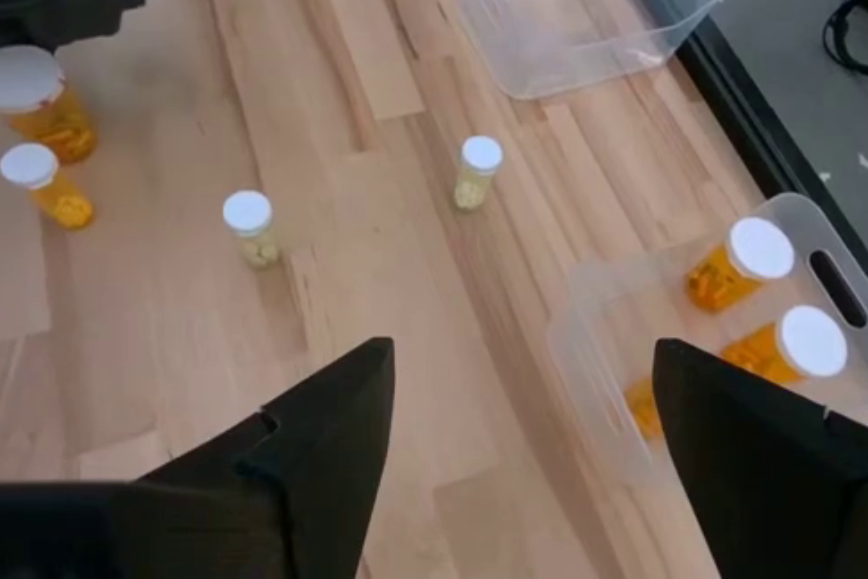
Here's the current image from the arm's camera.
**Question:** The white cap at <811, 338> less wide than 7.8 centimeters?
**Answer:** Yes

